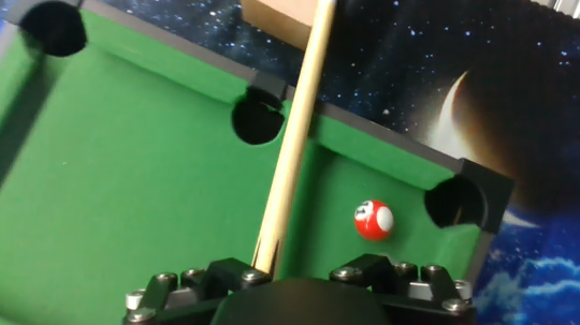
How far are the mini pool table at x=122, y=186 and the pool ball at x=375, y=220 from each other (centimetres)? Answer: 16.4 centimetres
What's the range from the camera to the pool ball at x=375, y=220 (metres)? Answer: 0.301 metres
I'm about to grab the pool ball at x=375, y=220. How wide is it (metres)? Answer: 0.024 metres
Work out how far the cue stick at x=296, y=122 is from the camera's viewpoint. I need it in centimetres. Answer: 30.3 centimetres
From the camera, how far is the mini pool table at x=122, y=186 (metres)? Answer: 0.317 metres
